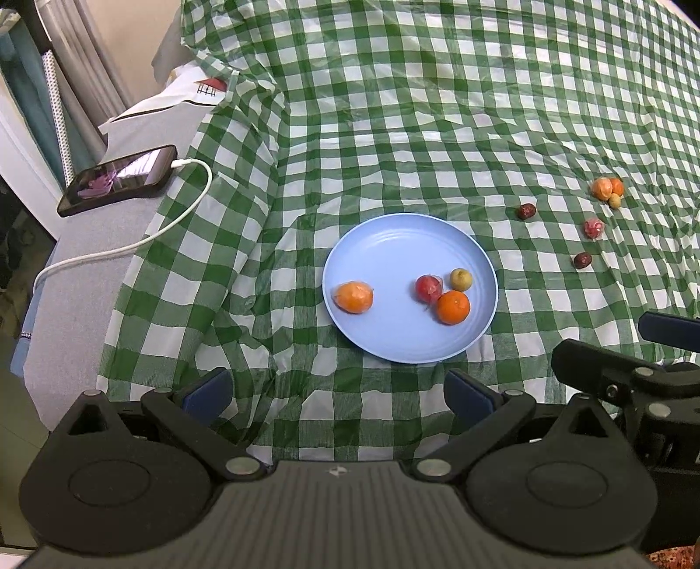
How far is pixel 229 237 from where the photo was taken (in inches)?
13.82

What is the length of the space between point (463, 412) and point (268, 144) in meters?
0.52

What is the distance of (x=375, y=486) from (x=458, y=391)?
7.7 centimetres

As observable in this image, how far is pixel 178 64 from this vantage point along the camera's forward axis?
506mm

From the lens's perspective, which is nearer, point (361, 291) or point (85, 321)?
point (85, 321)

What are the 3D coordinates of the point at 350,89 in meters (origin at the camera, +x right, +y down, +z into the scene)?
(0.020, -0.388, 0.542)

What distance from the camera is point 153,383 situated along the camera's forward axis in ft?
0.69

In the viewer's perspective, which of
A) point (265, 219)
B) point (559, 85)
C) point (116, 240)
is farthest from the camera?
point (559, 85)

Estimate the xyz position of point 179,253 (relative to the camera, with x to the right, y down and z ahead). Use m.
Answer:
(-0.161, -0.037, 0.296)

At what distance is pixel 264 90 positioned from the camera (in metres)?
0.47

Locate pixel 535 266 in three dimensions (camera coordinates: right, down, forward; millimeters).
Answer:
(257, -32, 372)

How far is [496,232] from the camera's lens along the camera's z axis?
0.41m

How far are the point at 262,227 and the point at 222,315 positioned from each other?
0.13 m

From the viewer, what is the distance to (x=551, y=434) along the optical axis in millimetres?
62

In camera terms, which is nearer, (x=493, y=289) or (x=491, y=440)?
(x=491, y=440)

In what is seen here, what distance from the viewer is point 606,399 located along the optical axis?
0.268 feet

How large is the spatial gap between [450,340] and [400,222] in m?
0.17

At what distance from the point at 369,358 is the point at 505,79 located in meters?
0.62

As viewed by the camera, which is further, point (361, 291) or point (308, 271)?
point (308, 271)

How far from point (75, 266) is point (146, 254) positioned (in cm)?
8.1

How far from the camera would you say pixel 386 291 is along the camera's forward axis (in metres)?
0.37

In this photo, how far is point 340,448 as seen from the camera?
27.8 centimetres

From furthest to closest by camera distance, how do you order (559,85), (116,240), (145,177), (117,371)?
(559,85) > (145,177) > (116,240) > (117,371)
